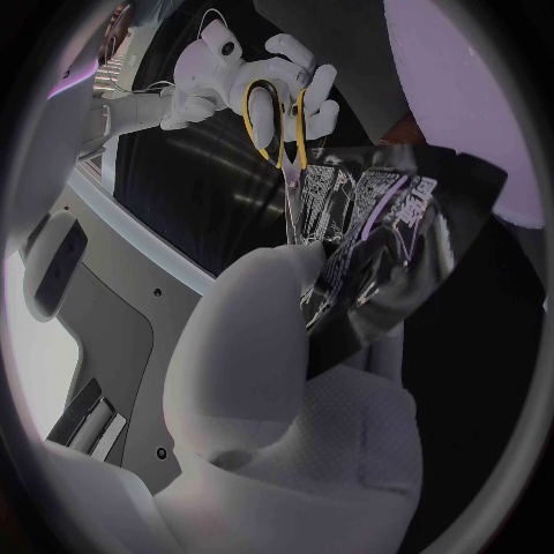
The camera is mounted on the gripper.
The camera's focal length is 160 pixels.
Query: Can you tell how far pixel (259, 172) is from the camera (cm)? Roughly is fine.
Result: 108
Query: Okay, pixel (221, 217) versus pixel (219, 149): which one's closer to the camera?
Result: pixel (219, 149)
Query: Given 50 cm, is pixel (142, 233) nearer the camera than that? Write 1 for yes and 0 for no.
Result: 0
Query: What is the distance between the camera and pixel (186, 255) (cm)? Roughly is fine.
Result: 153
